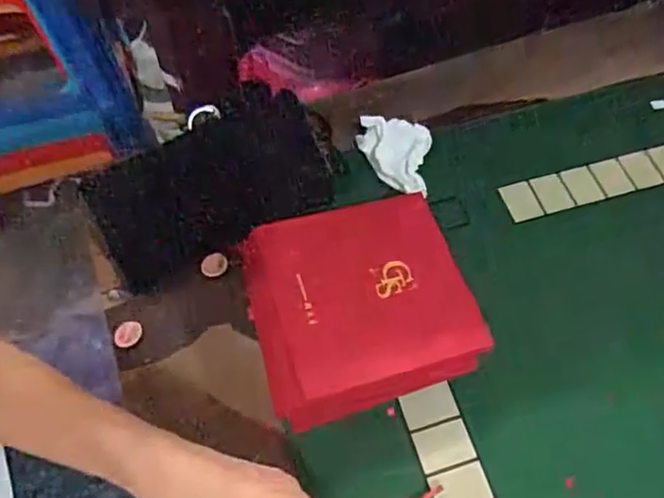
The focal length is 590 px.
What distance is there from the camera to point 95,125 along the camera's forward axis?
3.233 ft

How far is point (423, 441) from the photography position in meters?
0.42

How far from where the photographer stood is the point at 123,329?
1.508 feet

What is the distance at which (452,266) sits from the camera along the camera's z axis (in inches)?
17.54

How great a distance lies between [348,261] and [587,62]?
353mm

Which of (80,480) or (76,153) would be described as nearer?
(80,480)

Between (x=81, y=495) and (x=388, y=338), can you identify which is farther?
(x=81, y=495)

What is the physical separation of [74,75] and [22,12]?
11.5 centimetres

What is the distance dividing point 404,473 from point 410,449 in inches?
0.67

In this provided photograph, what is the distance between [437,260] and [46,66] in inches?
27.62

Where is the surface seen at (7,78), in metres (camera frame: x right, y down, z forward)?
(-0.468, -0.246, 0.884)

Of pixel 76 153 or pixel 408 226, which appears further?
pixel 76 153

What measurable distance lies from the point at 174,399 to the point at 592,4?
526 mm

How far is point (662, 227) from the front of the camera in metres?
0.50

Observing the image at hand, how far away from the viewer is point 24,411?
34.0 centimetres

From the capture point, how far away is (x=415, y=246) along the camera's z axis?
1.477ft

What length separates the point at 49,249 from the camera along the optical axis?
109.3 centimetres

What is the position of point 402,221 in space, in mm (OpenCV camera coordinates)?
(55, -22, 459)

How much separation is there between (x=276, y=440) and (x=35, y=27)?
26.94 inches

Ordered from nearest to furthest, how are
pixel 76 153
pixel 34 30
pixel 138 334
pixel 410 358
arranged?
1. pixel 410 358
2. pixel 138 334
3. pixel 34 30
4. pixel 76 153

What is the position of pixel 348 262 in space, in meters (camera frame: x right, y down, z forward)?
(0.013, 0.010, 0.444)

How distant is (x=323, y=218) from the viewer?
45.6 cm

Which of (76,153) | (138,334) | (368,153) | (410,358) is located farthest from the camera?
(76,153)
